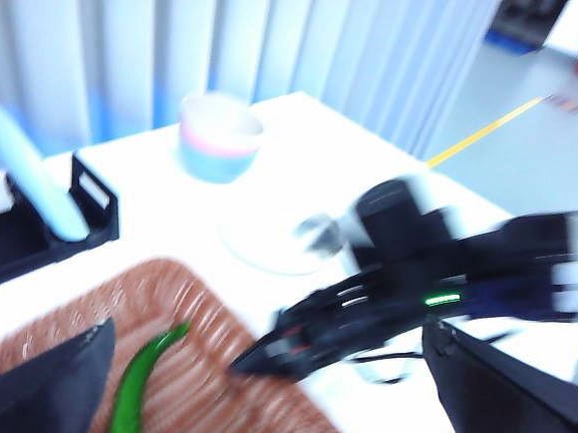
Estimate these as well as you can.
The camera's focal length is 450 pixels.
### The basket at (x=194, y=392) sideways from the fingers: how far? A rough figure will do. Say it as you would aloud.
fifteen millimetres left

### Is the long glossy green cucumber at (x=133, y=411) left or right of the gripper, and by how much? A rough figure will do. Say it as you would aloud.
twenty-four millimetres left

